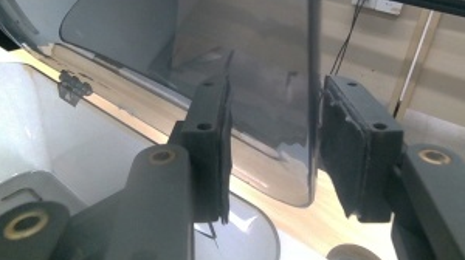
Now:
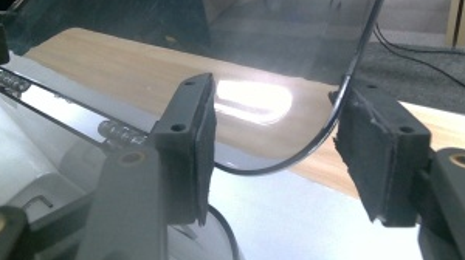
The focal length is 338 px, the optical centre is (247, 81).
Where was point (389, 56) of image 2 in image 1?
hidden
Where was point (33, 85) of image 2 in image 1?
[97, 93]
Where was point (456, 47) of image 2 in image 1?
hidden
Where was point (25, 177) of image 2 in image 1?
[16, 167]
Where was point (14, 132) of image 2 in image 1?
[31, 124]
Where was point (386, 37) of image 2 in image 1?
hidden
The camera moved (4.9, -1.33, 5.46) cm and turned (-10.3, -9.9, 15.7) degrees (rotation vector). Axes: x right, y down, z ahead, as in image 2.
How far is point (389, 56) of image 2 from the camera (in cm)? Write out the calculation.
In image 1: hidden, so can't triangulate
Estimated depth ≈ 132.0 cm
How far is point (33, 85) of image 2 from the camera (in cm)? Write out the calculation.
In image 1: (97, 93)
Lens distortion: small
Corrected for the turn = (97, 93) rotated by (10.3, 9.9, -15.7) degrees = (162, 64)
Parallax in x = 162 − 33 = 129 px
Pixels from centre = 162 − 247 = -85 px
Depth = (focal length × move right − pixels from centre × move ahead) ÷ parallax = (338 × 4.9 − (-85) × 5.46) ÷ 129 = (1656.2 − (-464.1)) ÷ 129 = 2120.3 ÷ 129 = 16.4 cm
